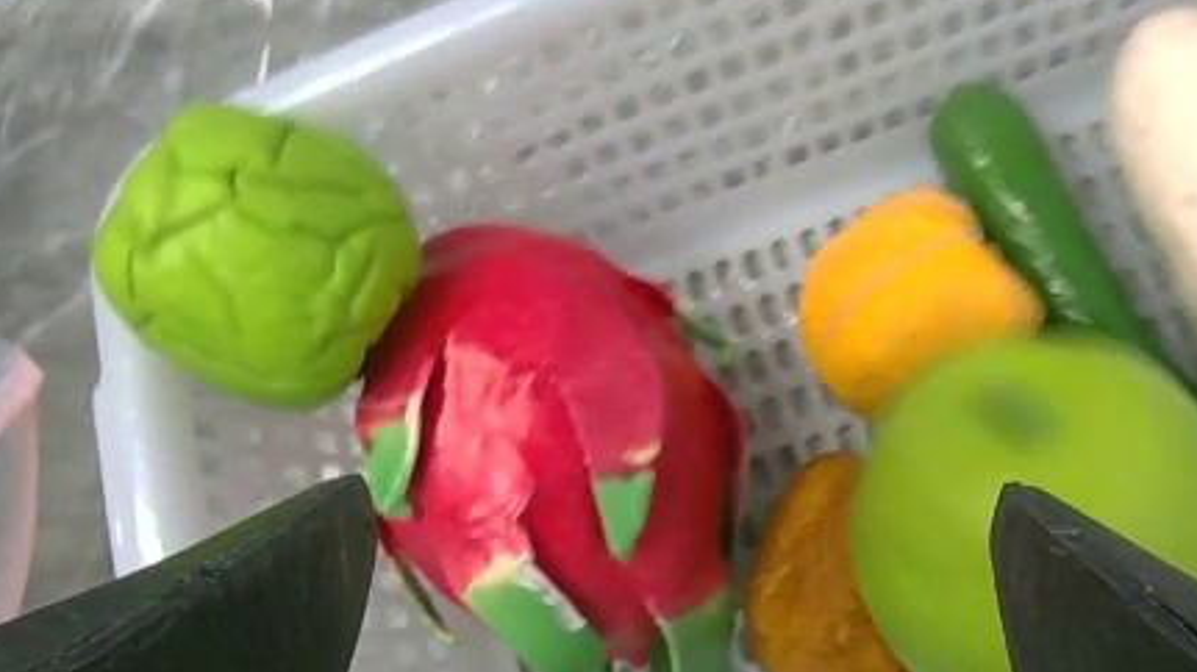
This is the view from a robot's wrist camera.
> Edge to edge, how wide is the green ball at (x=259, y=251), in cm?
Approx. 6.3 cm.
